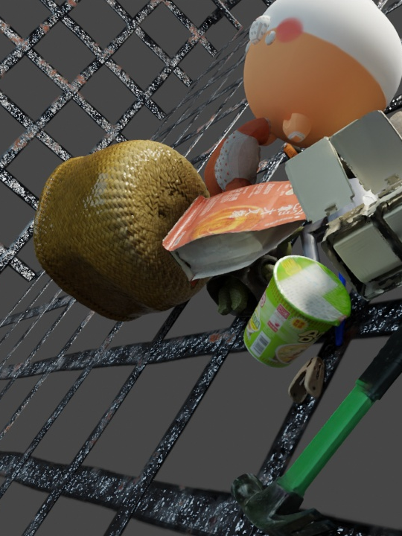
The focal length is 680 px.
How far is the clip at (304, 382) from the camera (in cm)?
74.9
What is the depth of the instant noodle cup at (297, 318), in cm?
78.5
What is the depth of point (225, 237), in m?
0.898
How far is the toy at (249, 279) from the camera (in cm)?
99.3
